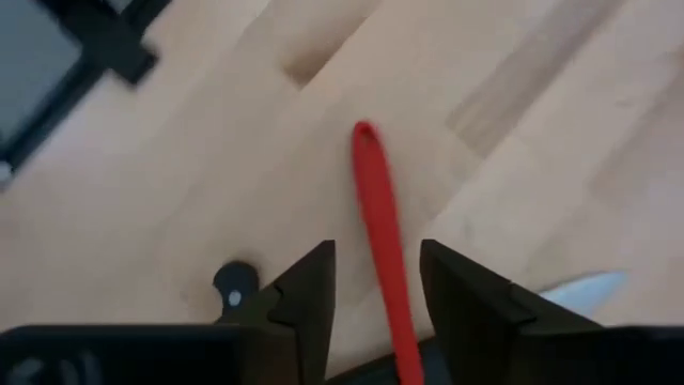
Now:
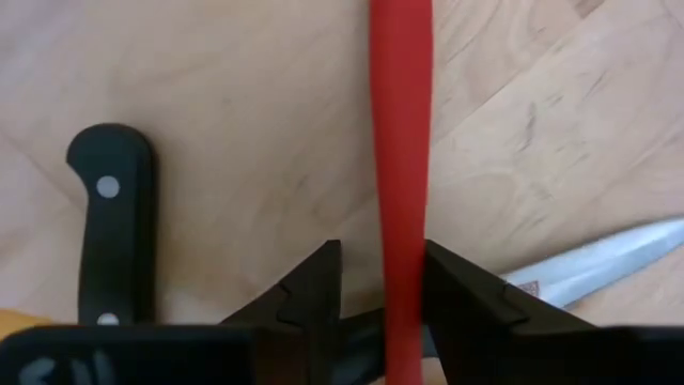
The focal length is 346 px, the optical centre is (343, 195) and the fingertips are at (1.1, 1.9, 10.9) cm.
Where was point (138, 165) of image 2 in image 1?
[250, 283]
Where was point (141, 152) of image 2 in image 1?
[251, 276]
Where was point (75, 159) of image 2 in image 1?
[217, 282]
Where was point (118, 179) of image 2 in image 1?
[240, 292]
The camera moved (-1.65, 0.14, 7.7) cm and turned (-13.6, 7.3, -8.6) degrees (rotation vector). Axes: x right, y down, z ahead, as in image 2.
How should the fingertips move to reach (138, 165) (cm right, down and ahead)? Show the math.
Match in image 1: (250, 283)
Lens distortion: small
Corrected for the turn = (250, 283) rotated by (13.6, -7.3, 8.6) degrees = (198, 183)
Shift in x = 198 - 138 = 60 px
Pixels from centre = 198 - 343 = -145 px
Depth = (focal length * move right - pixels from centre * move ahead) / shift = (346 * (-1.65) - (-145) * 7.7) / 60 = (-570.9 - (-1116.5)) / 60 = 545.6 / 60 = 9.1 cm
Right of the camera = (x - centre x) * depth / focal length = (138 - 343) * 9.1 / 346 = -5.4 cm
Down from the camera = (y - centre y) * depth / focal length = (165 - 195) * 9.1 / 346 = -0.8 cm
From the fingertips = (right, down, depth) - fingertips = (-5.4, -0.8, 9.1) - (1.1, 1.9, 10.9) = (-6.5, -2.7, -1.8) cm
If I closed now, would that point be between the fingertips? no
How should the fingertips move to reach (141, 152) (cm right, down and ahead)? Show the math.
Match in image 1: (251, 276)
Lens distortion: small
Corrected for the turn = (251, 276) rotated by (13.6, -7.3, 8.6) degrees = (199, 176)
Shift in x = 199 - 141 = 58 px
Pixels from centre = 199 - 343 = -144 px
Depth = (focal length * move right - pixels from centre * move ahead) / shift = (346 * (-1.65) - (-144) * 7.7) / 58 = (-570.9 - (-1108.8)) / 58 = 537.9 / 58 = 9.3 cm
Right of the camera = (x - centre x) * depth / focal length = (141 - 343) * 9.3 / 346 = -5.4 cm
Down from the camera = (y - centre y) * depth / focal length = (152 - 195) * 9.3 / 346 = -1.2 cm
From the fingertips = (right, down, depth) - fingertips = (-5.4, -1.2, 9.3) - (1.1, 1.9, 10.9) = (-6.5, -3.1, -1.6) cm
If I closed now, would that point be between the fingertips? no
